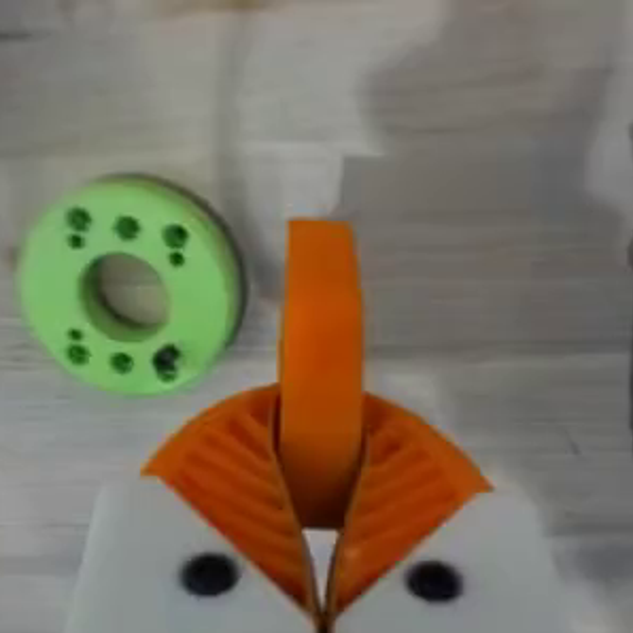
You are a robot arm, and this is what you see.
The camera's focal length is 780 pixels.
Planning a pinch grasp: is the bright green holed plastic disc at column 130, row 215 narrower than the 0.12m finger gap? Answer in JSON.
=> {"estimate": true}
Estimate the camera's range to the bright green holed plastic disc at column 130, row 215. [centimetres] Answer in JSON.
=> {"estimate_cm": 30.2}
